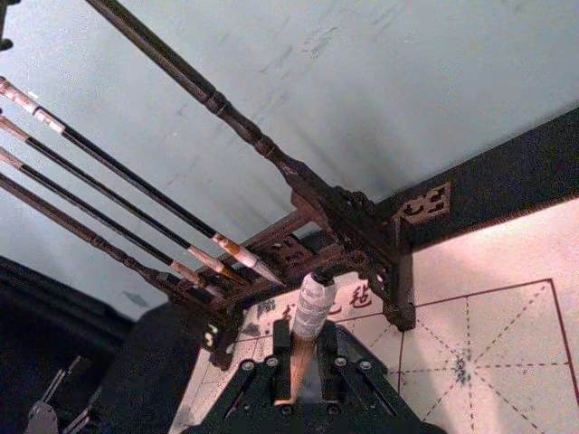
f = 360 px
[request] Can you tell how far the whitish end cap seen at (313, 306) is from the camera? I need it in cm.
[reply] About 14.5 cm
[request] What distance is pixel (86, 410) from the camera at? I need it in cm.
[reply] About 37.3 cm
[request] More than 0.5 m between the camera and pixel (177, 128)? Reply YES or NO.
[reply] NO
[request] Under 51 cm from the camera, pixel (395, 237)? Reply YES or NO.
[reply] YES
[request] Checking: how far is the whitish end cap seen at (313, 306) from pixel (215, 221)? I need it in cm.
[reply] About 38.6 cm
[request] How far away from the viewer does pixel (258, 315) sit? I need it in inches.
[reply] About 17.4 in
